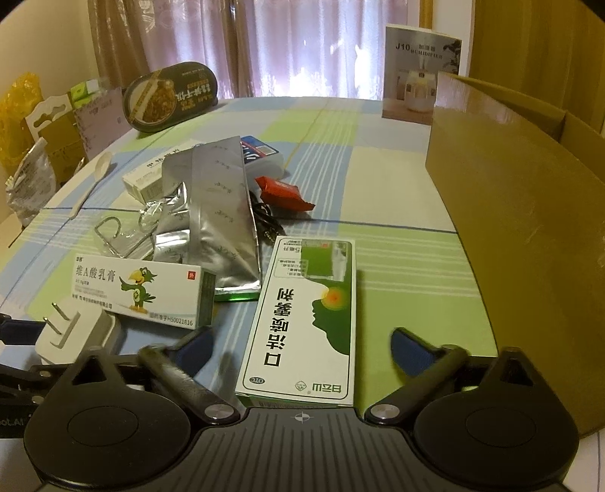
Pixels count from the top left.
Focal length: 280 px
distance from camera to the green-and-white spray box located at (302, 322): 149 millimeters
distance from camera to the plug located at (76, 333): 142 millimeters
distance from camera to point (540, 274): 113 millimeters
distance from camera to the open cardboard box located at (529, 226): 123 millimeters
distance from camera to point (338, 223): 254 millimeters
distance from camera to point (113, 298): 167 millimeters
